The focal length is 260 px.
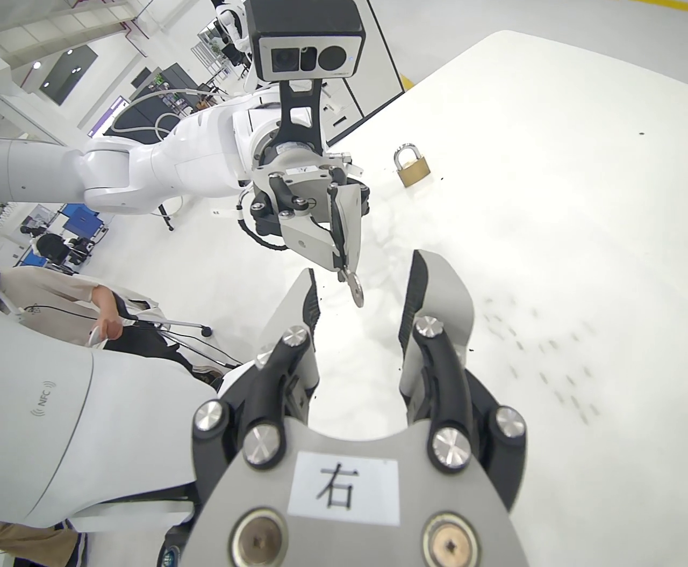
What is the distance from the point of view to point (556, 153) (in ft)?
0.960

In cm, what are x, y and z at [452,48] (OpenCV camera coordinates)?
(85.7, -181.2, 207.4)

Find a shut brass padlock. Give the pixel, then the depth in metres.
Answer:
(411, 167), 0.383 metres

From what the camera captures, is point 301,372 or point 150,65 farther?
point 150,65

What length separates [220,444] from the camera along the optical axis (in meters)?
0.061

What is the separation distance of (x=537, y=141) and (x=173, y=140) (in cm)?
46.3

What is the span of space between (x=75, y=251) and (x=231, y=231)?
160.17 inches

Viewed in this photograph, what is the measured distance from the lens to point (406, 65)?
234.8 centimetres

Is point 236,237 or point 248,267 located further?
point 236,237

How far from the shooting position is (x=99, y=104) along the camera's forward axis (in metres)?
4.515

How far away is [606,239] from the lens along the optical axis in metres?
0.222

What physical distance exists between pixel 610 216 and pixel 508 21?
2674 millimetres

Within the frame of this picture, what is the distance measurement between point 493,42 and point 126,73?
706.8cm

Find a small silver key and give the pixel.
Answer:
[356, 290]

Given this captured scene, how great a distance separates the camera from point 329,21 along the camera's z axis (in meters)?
0.141

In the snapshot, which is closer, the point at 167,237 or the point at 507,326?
the point at 507,326

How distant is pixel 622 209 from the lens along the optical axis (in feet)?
0.745

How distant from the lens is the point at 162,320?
4.555ft

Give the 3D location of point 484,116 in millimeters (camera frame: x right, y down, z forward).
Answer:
(207, -229, 388)
